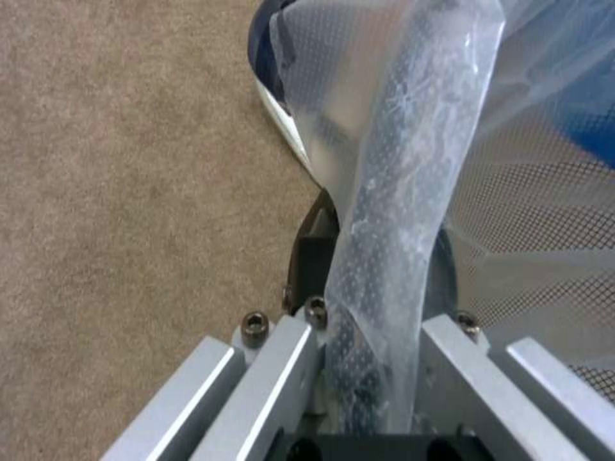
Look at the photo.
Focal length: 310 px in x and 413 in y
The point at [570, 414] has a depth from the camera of 62 mm.
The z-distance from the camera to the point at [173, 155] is 403 mm.
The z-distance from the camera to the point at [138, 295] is 356 mm.
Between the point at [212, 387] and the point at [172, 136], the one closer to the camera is the point at [212, 387].
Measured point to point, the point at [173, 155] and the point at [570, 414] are 421 mm apart.
